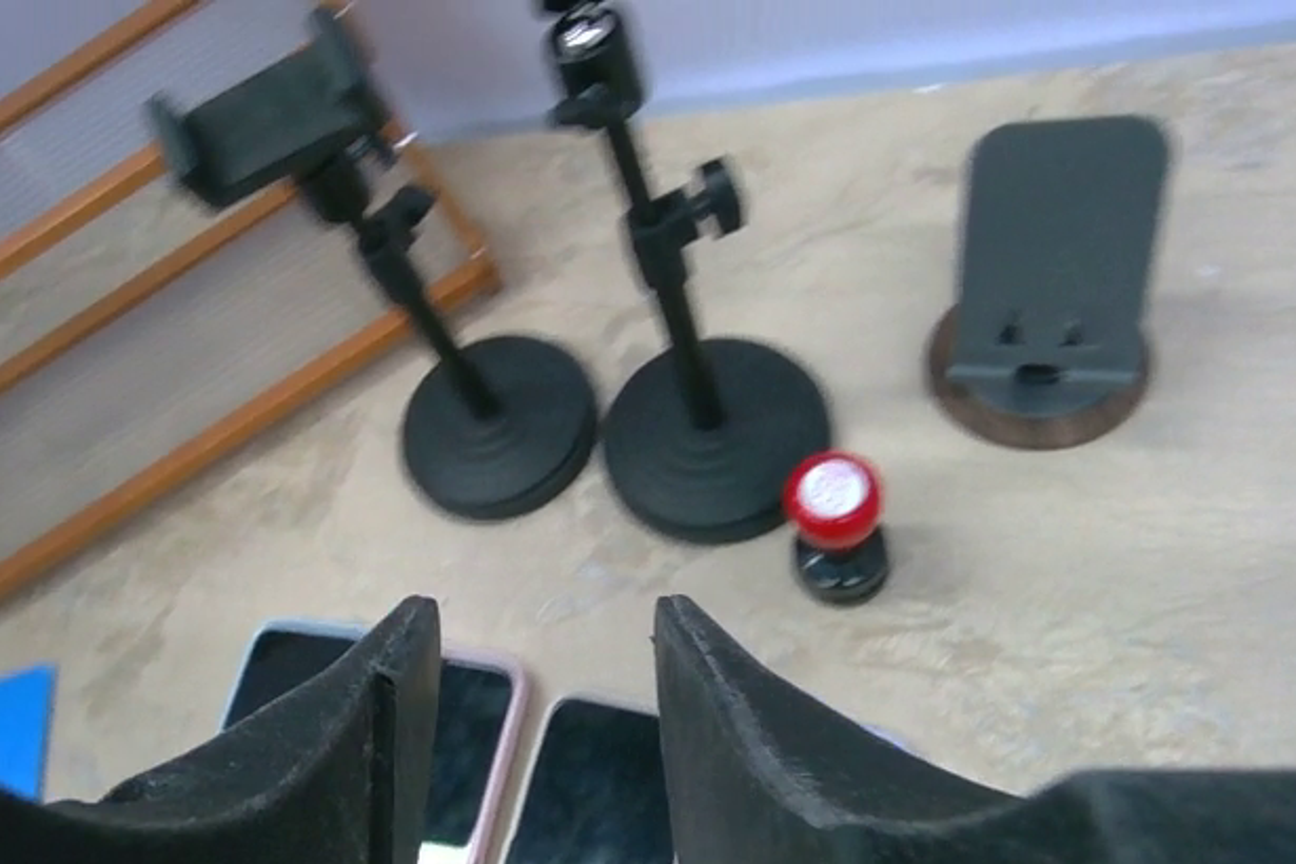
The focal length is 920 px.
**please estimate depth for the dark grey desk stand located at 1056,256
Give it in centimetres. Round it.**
Its depth is about 34 centimetres.

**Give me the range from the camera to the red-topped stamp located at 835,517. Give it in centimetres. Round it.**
I'd estimate 34 centimetres.

